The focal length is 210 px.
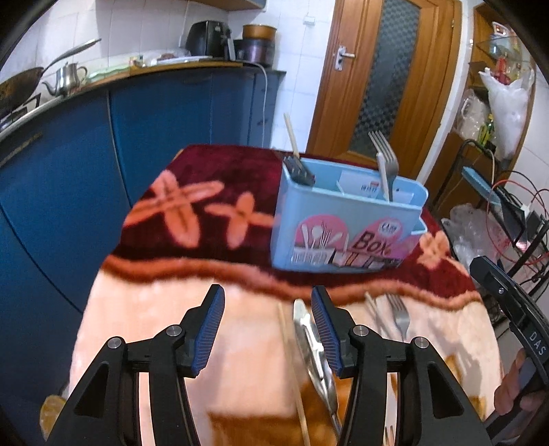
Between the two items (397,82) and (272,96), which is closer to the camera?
(397,82)

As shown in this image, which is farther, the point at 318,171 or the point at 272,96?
the point at 272,96

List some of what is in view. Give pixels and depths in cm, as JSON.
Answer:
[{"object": "spoon", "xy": [310, 343], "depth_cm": 17.0}, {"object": "blanket", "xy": [144, 308], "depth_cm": 17.3}, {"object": "thin wooden chopstick", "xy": [292, 370], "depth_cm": 15.5}]

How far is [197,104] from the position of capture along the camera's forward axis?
67.8 centimetres

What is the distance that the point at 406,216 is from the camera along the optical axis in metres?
0.183

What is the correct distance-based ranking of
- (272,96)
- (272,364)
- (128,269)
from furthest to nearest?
(272,96)
(128,269)
(272,364)

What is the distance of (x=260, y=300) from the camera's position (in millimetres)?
201

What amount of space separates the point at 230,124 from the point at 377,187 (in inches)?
37.41

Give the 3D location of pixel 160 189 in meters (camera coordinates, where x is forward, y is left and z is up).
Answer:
(0.303, 0.177, 0.074)

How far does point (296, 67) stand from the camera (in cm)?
111.5

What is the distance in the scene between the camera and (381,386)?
0.047 metres

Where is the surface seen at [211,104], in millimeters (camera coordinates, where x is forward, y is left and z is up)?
(756, 247, 556)

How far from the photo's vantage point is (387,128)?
1.120m

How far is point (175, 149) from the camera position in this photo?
2.288 feet

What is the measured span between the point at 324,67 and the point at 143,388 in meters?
1.586

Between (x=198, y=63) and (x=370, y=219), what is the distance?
29.39 inches

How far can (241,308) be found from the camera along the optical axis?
0.192 metres

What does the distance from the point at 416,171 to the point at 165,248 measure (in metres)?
1.596
